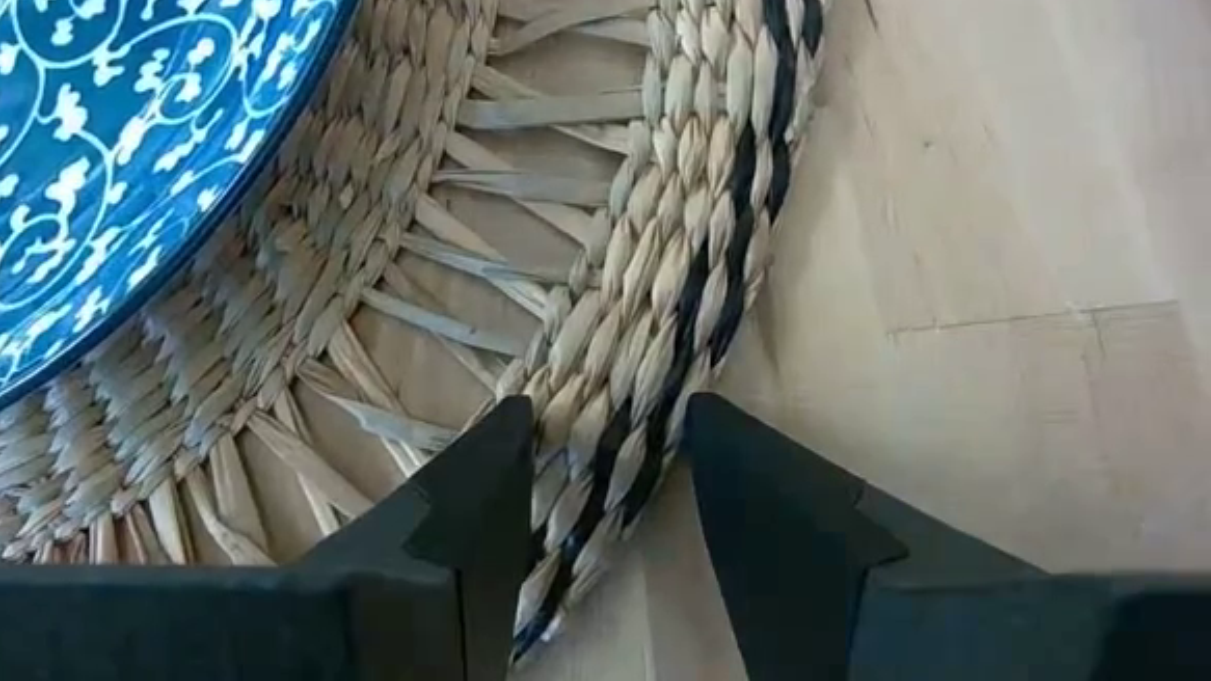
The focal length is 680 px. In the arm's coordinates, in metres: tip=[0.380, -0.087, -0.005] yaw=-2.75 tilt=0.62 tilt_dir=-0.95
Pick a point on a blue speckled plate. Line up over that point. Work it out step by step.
Blue speckled plate: at (104, 59)
Going straight down, the gripper lands at: (613, 432)
Error right in the image ≈ -0.100 m
Error up in the image ≈ 0.075 m
Image right, in the arm's axes = (cos(yaw), sin(yaw)) = (cos(-2.75), sin(-2.75)) = (-0.924, -0.382)
Image up, in the arm's axes = (-sin(yaw), cos(yaw)) = (0.382, -0.924)
Move = error right · image right + error up · image up = -0.100 · (-0.924, -0.382) + 0.075 · (0.382, -0.924) = (0.121, -0.031) m
New position = tip + move = (0.380, -0.087) + (0.121, -0.031) = (0.501, -0.118) m
Distance to move = √(0.121² + (-0.031)²) = 0.125 m
Already lined up (within 0.02 m)? 0.125 ≥ 0.02, so no
